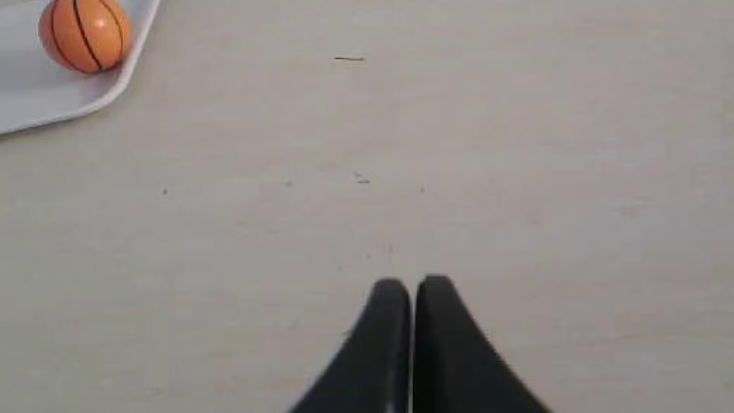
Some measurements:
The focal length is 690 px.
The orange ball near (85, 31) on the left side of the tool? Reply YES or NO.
YES.
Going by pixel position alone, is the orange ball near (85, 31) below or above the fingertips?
Above.
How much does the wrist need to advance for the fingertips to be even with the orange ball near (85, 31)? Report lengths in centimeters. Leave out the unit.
37.2
